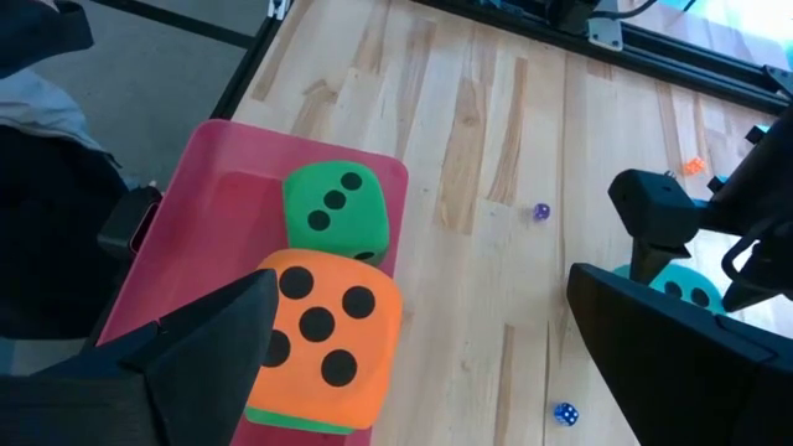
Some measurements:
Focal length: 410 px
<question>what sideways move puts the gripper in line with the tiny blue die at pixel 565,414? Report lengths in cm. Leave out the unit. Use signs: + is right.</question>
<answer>13.8</answer>
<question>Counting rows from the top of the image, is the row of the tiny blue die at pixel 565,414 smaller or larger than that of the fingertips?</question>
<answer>larger</answer>
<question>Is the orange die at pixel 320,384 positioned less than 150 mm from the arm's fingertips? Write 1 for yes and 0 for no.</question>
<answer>1</answer>
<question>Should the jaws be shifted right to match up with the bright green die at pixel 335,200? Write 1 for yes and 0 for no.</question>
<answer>0</answer>
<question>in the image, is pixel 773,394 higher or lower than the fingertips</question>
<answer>lower</answer>
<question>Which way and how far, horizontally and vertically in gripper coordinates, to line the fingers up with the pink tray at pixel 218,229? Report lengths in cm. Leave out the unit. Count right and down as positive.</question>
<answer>-17.2, 8.1</answer>
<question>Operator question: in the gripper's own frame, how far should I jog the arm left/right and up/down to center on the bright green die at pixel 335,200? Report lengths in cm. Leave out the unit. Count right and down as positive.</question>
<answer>-5.7, 3.9</answer>
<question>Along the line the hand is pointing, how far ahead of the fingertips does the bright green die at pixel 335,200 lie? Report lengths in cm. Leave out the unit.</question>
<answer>20.3</answer>
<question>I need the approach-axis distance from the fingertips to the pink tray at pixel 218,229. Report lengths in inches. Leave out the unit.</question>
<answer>9.7</answer>
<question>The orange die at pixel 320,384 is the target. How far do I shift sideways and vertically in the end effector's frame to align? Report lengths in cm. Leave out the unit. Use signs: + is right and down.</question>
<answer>-4.5, 8.0</answer>
